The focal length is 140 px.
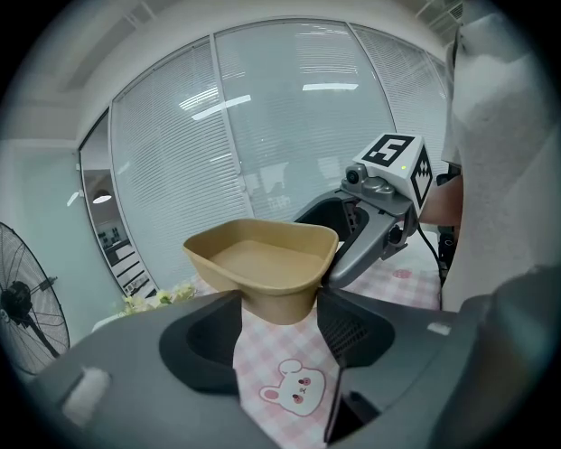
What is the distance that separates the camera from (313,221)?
195 millimetres

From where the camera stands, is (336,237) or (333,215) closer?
(336,237)

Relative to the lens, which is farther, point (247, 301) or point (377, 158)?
point (377, 158)

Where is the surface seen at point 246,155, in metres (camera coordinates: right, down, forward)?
(-0.197, -0.394, 0.718)

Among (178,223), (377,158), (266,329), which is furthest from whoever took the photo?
(178,223)

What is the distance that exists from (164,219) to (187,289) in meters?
0.801

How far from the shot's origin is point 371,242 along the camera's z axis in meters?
0.106

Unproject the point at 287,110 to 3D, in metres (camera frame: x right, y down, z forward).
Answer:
(0.041, -0.658, 0.647)

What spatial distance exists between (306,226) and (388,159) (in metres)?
0.118

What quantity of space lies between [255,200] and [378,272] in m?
0.691

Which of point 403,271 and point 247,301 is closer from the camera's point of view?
point 247,301

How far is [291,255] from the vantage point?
16.6cm

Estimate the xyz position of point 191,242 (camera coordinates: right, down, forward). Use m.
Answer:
(-0.098, 0.020, 0.135)

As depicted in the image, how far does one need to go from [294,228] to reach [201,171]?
0.828m

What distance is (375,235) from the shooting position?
0.109m

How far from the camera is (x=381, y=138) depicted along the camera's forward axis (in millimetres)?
135

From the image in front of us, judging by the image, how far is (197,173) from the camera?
29.03 inches

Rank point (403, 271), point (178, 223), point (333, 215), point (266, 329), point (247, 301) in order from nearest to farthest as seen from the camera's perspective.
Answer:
point (247, 301)
point (333, 215)
point (266, 329)
point (403, 271)
point (178, 223)

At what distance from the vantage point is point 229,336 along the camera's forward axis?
2.76 inches

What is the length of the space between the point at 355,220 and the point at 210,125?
0.932 meters

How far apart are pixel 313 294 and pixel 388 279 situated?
295 mm

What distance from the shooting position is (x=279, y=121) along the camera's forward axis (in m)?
0.666

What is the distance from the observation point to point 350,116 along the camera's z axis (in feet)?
2.148
